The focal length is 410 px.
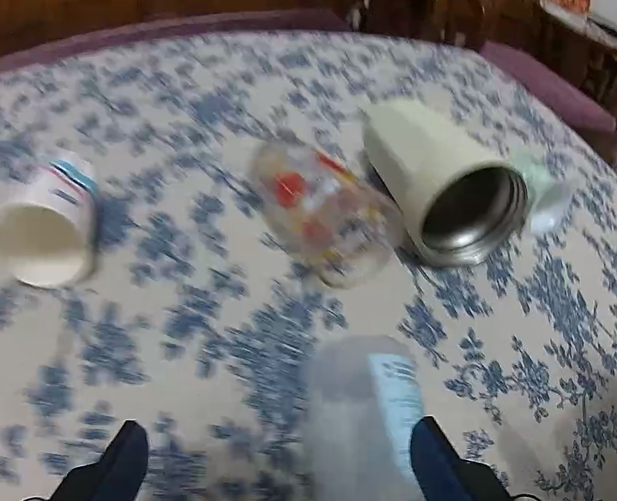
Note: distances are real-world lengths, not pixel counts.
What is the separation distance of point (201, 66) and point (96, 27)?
2.728 feet

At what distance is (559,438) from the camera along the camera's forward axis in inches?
8.23

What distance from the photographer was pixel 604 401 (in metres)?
0.231

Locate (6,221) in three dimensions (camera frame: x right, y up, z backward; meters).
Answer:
(-0.183, 0.026, -0.204)

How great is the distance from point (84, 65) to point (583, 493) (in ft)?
2.463

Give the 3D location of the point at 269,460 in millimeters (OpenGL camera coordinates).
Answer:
(-19, -104, -186)

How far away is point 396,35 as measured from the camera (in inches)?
35.89

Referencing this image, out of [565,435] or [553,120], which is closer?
[565,435]

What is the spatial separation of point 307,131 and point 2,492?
39.2cm

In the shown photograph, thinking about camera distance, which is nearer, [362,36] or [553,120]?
[553,120]

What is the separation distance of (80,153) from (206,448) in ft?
1.021

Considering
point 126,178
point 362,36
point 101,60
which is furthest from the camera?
point 362,36

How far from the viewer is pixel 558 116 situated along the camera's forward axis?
957 millimetres

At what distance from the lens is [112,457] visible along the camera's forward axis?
82 mm

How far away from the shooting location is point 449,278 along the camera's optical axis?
0.947 ft

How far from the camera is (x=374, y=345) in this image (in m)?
0.241

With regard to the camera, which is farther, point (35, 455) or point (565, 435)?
point (565, 435)

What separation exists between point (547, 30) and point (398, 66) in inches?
47.93

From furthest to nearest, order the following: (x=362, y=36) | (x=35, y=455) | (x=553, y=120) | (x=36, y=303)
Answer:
1. (x=362, y=36)
2. (x=553, y=120)
3. (x=36, y=303)
4. (x=35, y=455)

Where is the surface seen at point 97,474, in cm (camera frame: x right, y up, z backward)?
(-4.8, -4.9, -7.4)

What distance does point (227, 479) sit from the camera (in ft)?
0.578

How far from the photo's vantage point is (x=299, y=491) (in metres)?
0.177

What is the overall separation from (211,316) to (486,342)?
0.590 feet
